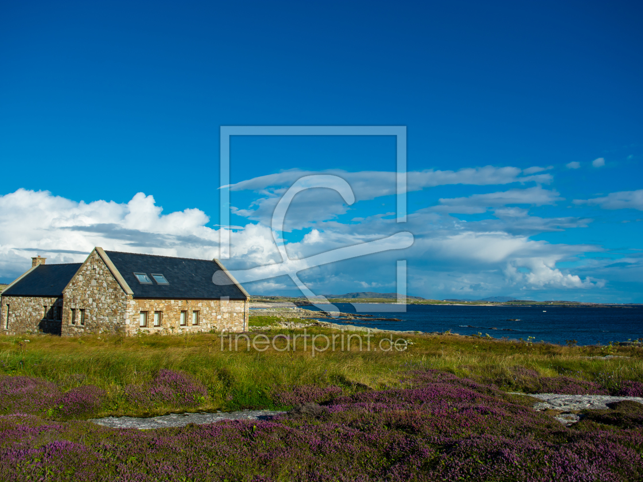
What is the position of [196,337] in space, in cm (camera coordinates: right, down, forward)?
(-842, 652, 2732)

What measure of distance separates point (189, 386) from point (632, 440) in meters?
8.92

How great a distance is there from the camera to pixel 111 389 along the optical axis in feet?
31.9

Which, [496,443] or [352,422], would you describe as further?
[352,422]

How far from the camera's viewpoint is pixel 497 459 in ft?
17.6

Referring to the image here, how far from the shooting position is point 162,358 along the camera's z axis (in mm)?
12928

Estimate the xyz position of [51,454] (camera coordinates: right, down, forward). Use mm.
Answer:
(-3503, 2778, 5239)

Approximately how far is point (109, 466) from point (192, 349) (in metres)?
12.7

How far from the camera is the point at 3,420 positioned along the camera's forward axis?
21.7 feet

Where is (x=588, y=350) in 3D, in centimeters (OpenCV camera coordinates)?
(1857, 768, 2893)

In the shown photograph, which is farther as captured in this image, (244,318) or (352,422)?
(244,318)

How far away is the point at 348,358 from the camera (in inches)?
630

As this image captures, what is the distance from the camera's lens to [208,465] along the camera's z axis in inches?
211

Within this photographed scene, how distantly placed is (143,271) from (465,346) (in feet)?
83.9

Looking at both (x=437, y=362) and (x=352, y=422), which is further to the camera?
(x=437, y=362)

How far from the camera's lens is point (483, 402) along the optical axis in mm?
8917

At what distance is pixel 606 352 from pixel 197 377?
26.8 metres

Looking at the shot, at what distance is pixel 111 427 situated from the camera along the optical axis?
7.83m

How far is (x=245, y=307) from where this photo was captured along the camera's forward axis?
3645 cm

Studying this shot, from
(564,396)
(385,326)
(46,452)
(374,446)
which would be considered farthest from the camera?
(385,326)

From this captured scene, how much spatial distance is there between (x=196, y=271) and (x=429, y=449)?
3350 centimetres

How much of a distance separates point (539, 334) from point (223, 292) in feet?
171

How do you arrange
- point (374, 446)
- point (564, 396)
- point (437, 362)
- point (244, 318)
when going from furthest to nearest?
point (244, 318) → point (437, 362) → point (564, 396) → point (374, 446)
